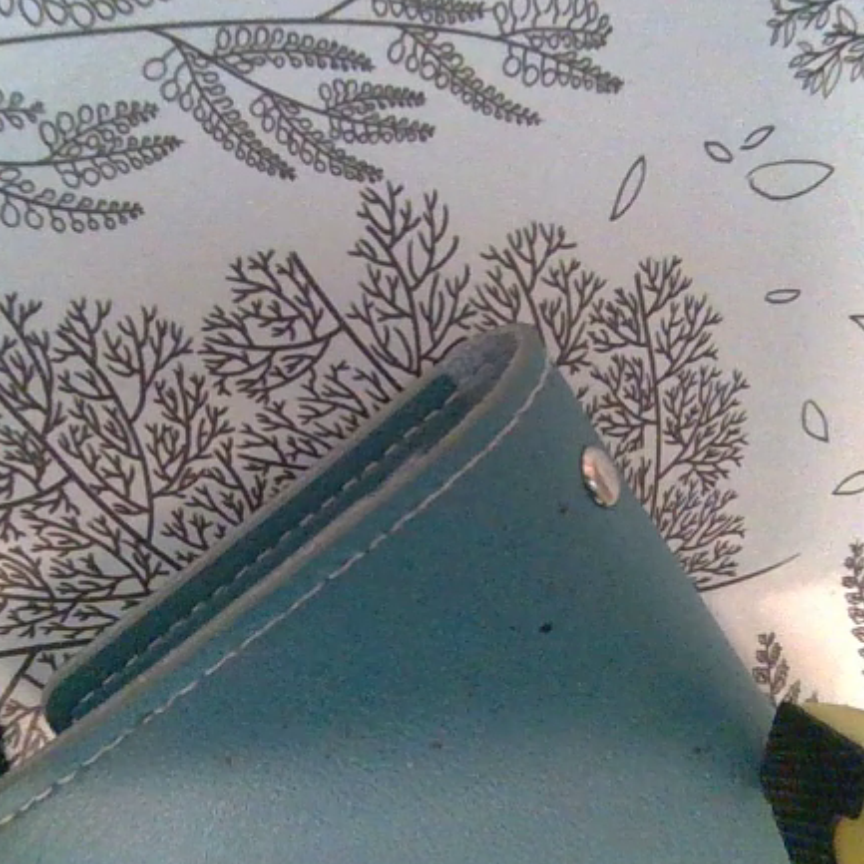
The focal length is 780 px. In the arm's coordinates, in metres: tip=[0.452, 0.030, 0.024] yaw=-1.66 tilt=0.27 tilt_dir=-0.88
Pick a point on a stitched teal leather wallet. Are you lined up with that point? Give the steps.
Stitched teal leather wallet: at (410, 711)
Where the gripper would land: (385, 747)
Offset right in the picture ≈ 0.000 m
Offset up in the picture ≈ 0.010 m
Picture right, in the arm's axes = (cos(yaw), sin(yaw)) = (cos(-1.66), sin(-1.66)) = (-0.089, -0.996)
Picture up, in the arm's axes = (-sin(yaw), cos(yaw)) = (0.996, -0.089)
Move = offset right * picture right + offset up * picture up = 0.000 * (-0.089, -0.996) + 0.010 * (0.996, -0.089) = (0.010, -0.001) m
Target = tip + move = (0.452, 0.030) + (0.010, -0.001) = (0.462, 0.029) m
Distance to move = sqrt(0.010^2 + (-0.001)^2) = 0.010 m
Lined up (within 0.02 m)? 0.010 < 0.02, so yes
